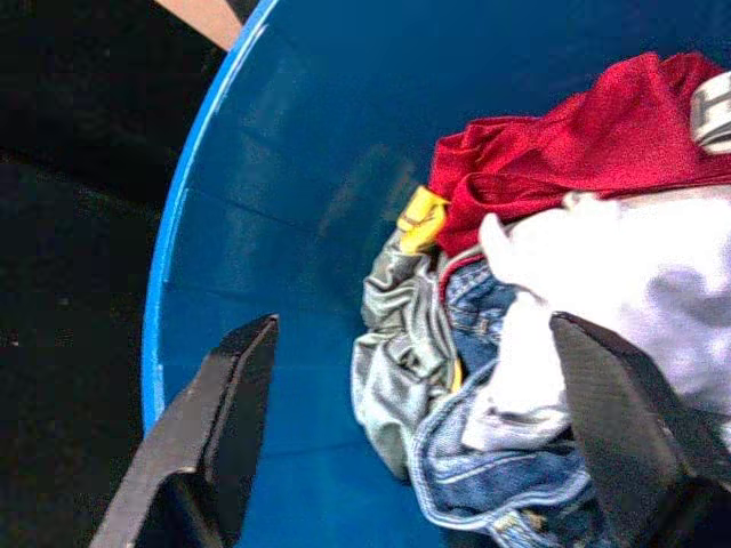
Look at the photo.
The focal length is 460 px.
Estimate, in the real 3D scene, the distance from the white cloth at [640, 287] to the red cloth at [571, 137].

About 8.6 cm apart.

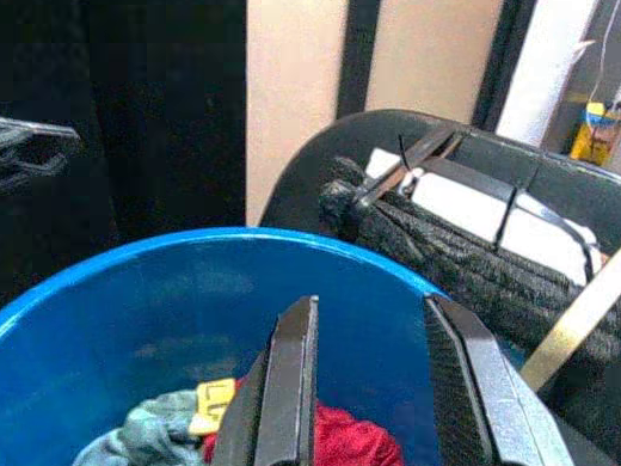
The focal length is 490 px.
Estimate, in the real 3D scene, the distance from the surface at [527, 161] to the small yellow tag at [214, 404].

About 33.0 cm apart.

